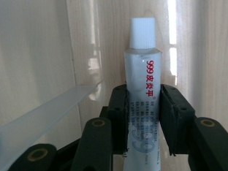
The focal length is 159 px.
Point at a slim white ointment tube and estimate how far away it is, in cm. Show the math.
Location: (142, 99)
Edges: (128, 96), (158, 96)
Size in the image = 158 - 128 = 30 px
Physical size ≈ 1.7 cm
Depth = focal length * physical size / size in the image = 159 * 1.7 / 30 = 9.0 cm
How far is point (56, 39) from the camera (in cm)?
11.5
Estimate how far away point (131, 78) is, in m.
0.085
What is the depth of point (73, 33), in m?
0.114
